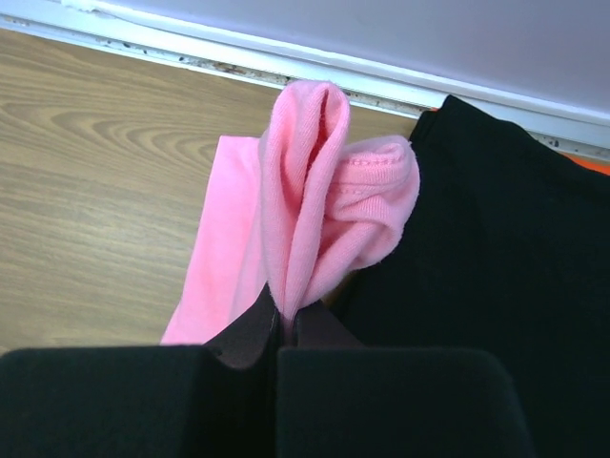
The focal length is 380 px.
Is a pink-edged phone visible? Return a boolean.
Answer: false
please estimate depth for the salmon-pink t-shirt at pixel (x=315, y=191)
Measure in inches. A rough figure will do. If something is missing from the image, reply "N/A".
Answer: 4
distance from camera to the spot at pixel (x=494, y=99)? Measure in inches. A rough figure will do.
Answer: 12
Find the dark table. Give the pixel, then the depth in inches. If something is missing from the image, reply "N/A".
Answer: N/A
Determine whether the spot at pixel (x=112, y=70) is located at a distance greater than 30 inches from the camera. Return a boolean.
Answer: false
